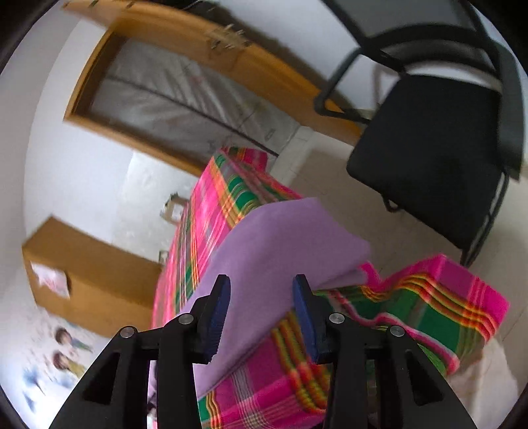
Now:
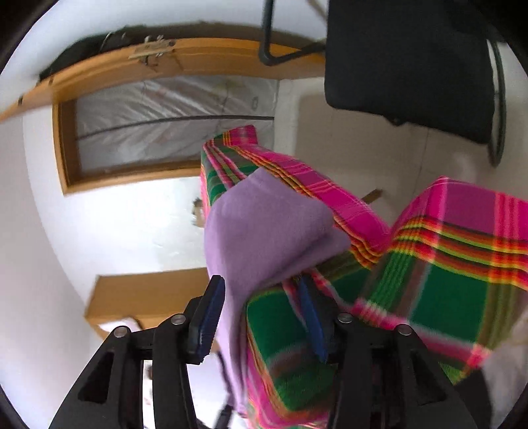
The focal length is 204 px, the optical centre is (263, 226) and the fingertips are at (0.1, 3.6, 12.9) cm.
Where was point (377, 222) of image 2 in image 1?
[377, 273]
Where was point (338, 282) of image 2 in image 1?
[355, 303]
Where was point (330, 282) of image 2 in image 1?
[350, 302]
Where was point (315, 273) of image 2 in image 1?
[337, 292]
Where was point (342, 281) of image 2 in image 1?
[358, 303]
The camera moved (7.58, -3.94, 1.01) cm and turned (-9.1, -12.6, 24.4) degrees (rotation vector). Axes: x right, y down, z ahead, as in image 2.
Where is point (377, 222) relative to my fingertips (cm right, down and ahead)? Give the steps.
Same point in image 1: (377, 273)
Lens distortion: too large to triangulate
Depth ≈ 17.6 cm
Right of the camera ≈ 11.1 cm
Down from the camera ≈ -0.4 cm
Offset = (right, down, depth) - fingertips = (11.1, -0.4, 17.6) - (0.1, 3.6, 12.9) = (11.0, -4.0, 4.7) cm
Between the fingers? no
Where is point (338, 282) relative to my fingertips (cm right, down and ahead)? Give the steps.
Same point in image 1: (355, 303)
Lens distortion: too large to triangulate
Depth ≈ 12.8 cm
Right of the camera ≈ 5.1 cm
Down from the camera ≈ 3.8 cm
Offset = (right, down, depth) - fingertips = (5.1, 3.8, 12.8) - (0.1, 3.6, 12.9) = (5.0, 0.2, -0.1) cm
Between the fingers? maybe
